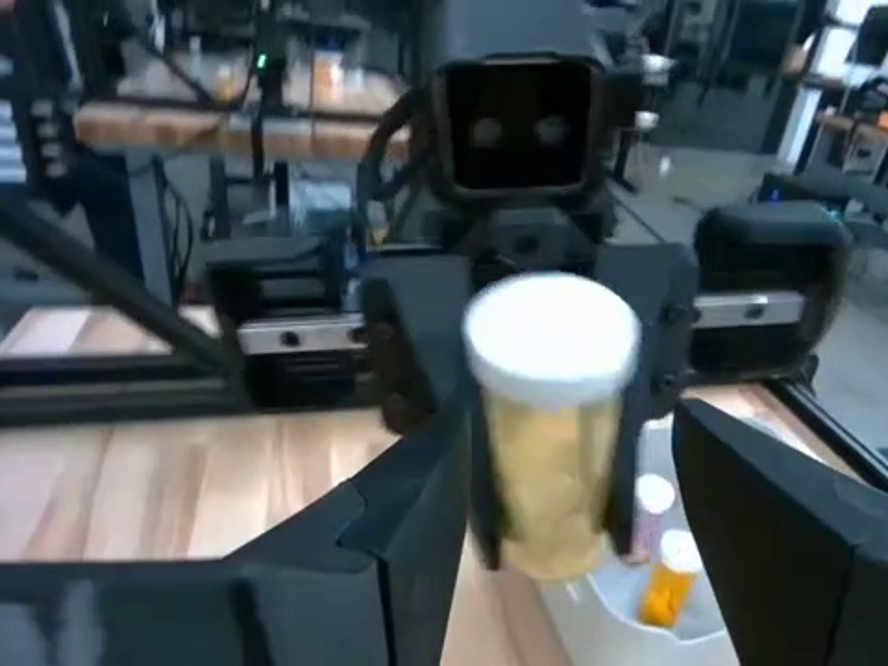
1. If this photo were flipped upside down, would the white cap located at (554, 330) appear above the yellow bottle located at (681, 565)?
no
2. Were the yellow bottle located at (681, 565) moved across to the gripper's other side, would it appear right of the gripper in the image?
no
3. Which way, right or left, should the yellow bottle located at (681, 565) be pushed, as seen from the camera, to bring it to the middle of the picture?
left
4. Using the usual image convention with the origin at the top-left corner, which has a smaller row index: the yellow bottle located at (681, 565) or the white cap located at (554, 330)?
the white cap
